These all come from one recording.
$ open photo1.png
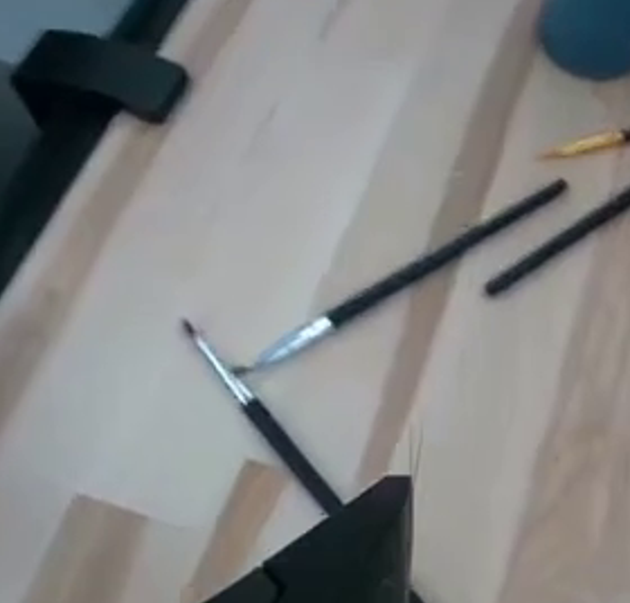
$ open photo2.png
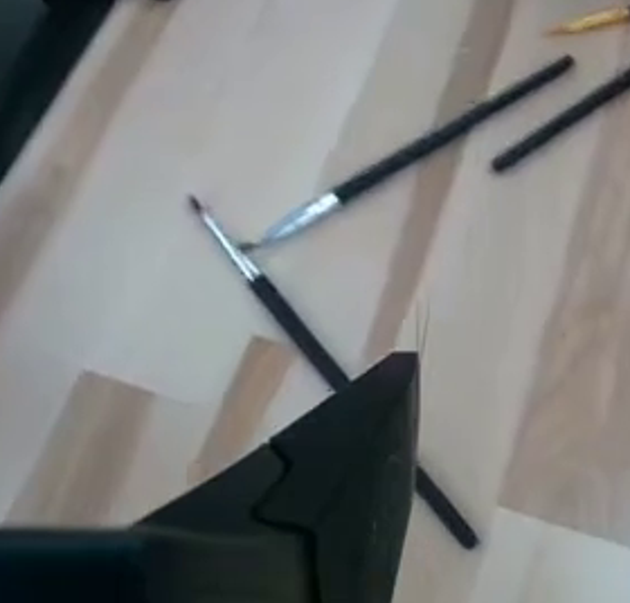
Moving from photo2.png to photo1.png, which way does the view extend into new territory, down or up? up
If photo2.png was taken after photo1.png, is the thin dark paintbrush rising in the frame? yes
